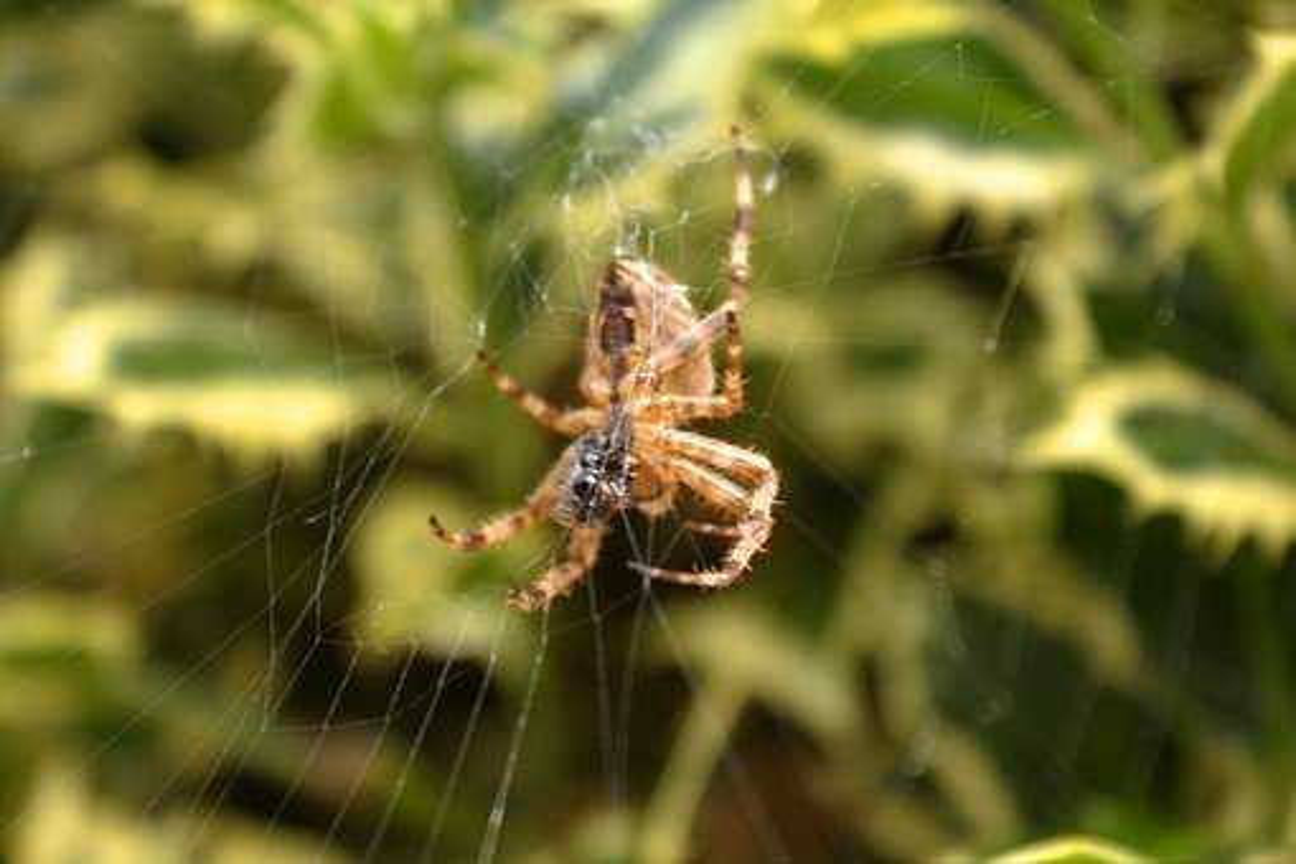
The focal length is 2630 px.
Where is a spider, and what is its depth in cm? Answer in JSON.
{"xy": [644, 423], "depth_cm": 16.3}
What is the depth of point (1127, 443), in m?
0.159
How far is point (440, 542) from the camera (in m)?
0.167
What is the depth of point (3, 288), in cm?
19.9
